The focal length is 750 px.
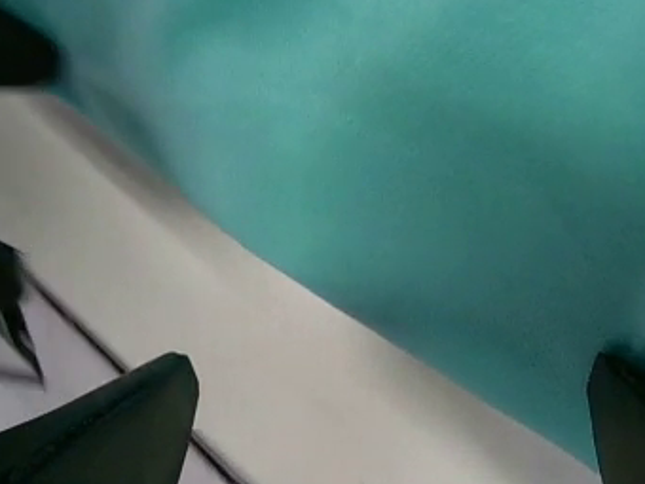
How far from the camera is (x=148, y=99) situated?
203mm

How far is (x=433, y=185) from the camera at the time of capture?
5.84 inches

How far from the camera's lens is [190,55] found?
18.1 cm

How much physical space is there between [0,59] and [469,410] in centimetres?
16.7

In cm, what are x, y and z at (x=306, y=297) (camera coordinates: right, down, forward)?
(-0.4, 1.6, 21.3)

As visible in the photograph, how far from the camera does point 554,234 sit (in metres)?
0.133

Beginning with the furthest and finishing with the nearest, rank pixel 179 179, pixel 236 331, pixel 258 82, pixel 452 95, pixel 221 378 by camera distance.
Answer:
pixel 221 378, pixel 236 331, pixel 179 179, pixel 258 82, pixel 452 95

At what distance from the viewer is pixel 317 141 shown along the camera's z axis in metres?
0.166

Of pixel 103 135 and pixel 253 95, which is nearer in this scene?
pixel 253 95

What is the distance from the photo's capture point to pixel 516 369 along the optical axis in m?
0.155

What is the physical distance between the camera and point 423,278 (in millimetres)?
162

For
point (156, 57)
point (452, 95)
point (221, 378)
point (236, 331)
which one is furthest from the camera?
point (221, 378)

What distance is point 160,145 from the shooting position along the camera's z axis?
0.212 metres

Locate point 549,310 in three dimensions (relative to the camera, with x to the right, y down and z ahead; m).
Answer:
(0.044, 0.013, 0.141)

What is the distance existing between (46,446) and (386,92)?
8.8 centimetres

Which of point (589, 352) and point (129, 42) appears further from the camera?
point (129, 42)

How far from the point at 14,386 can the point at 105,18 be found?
1.356 feet

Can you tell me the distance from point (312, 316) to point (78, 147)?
116 millimetres

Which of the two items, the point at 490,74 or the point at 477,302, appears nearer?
the point at 490,74

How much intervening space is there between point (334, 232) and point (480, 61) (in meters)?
0.061

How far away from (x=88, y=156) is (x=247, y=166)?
0.108 m

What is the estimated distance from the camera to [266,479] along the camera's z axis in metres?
0.301

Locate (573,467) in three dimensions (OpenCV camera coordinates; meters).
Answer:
(0.058, 0.052, 0.163)
